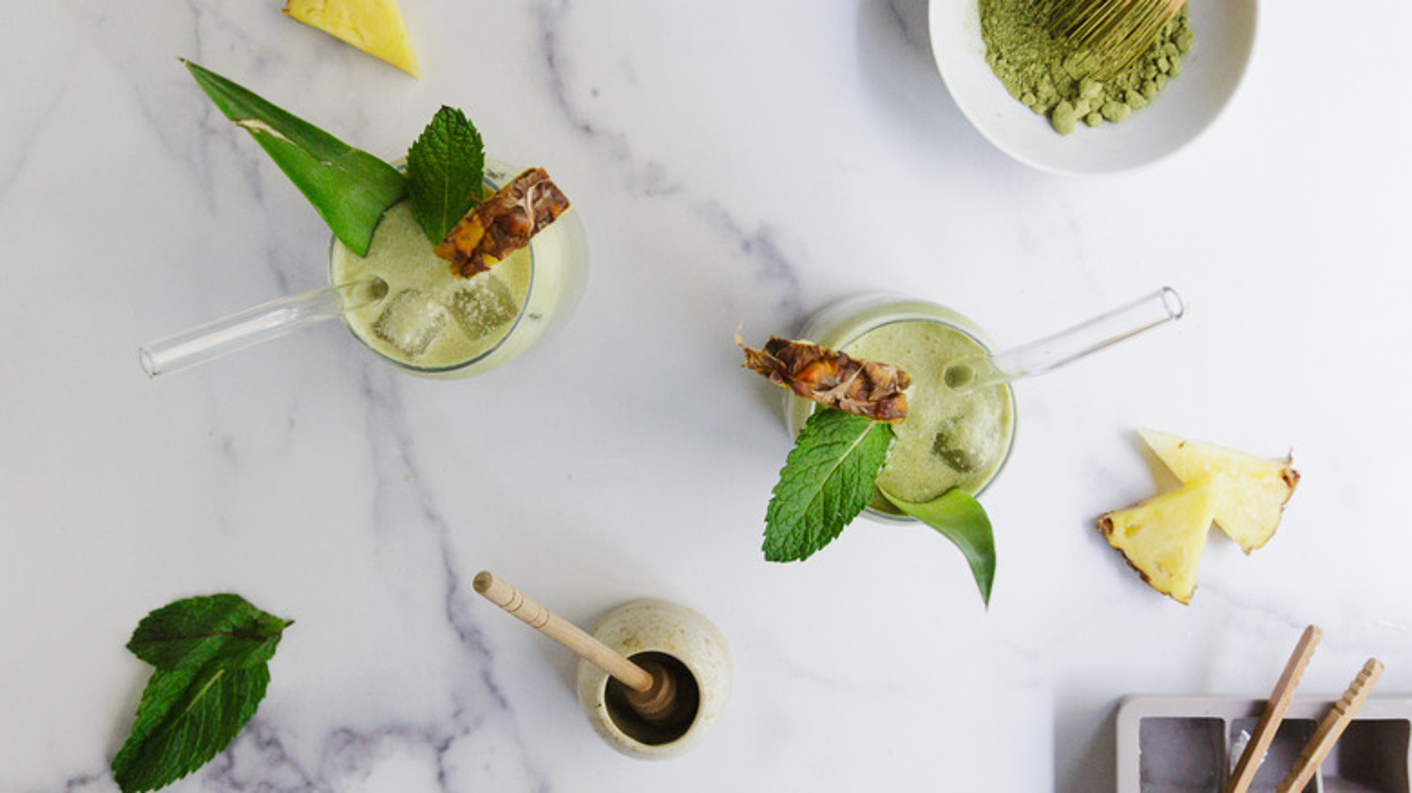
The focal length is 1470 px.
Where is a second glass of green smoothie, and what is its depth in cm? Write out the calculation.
Location: (933, 406)
Opposite edges: (857, 296), (982, 491)
Size in pixels = √((982 − 857)² + (491 − 296)²) = 232 px
Physical size ≈ 8.5 cm
Distance = focal length × physical size / size in pixels = 1470 × 8.5 / 232 = 53.9 cm
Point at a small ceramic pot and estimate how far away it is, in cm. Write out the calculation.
Location: (679, 659)
Opposite edges: (629, 755), (685, 607)
Size in pixels = √((685 − 629)² + (755 − 607)²) = 158 px
Physical size ≈ 6.3 cm
Distance = focal length × physical size / size in pixels = 1470 × 6.3 / 158 = 58.6 cm
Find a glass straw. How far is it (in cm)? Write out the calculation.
Location: (257, 324)
Opposite edges: (140, 363), (386, 283)
Size in pixels = √((386 − 140)² + (363 − 283)²) = 259 px
Physical size ≈ 8.9 cm
Distance = focal length × physical size / size in pixels = 1470 × 8.9 / 259 = 50.5 cm
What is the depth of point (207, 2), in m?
0.60
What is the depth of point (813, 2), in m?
0.61
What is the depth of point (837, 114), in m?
0.61
